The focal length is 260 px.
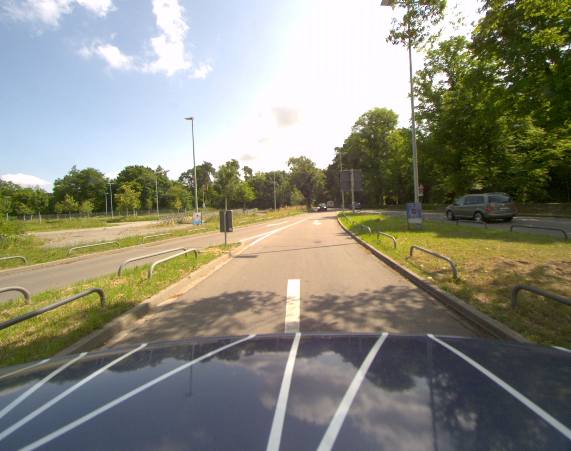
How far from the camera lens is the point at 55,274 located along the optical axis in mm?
8043

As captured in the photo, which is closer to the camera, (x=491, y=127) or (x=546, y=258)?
(x=546, y=258)

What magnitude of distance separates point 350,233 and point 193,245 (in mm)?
7526

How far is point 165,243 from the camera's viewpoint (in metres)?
12.9

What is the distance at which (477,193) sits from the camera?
47929 millimetres

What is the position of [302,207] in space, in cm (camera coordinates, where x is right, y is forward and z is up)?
(372, 5358, 386)

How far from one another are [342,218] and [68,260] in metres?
19.4

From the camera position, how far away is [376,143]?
50.7 metres

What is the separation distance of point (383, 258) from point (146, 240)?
11.7 metres

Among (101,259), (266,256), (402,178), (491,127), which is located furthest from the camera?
(402,178)

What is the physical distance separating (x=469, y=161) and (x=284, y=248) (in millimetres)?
25310

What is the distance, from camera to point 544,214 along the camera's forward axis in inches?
695

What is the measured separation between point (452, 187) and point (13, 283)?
3793 centimetres

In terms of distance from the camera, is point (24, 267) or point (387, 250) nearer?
point (387, 250)

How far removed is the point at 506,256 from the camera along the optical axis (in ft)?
19.3

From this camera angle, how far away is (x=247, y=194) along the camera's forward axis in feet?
114

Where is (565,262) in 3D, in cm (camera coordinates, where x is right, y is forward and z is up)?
(583, 509, -76)

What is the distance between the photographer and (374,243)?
9049 millimetres

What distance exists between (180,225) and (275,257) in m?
19.4

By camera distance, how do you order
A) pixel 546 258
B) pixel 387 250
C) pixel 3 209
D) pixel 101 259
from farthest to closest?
pixel 3 209, pixel 101 259, pixel 387 250, pixel 546 258

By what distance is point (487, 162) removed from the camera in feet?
77.7

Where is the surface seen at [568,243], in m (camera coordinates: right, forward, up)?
(8.36, 7.18, -0.52)

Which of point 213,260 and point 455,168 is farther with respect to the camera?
point 455,168
